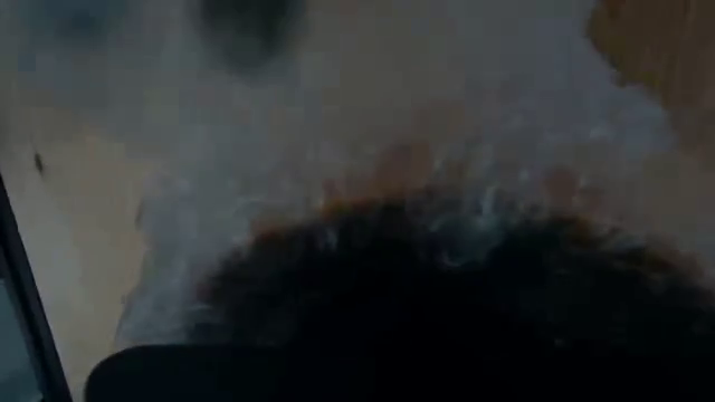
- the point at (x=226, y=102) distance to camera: 13.0cm
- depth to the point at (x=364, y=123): 12.6cm
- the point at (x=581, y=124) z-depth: 11.7cm
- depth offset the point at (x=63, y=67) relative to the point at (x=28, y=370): -4.4cm
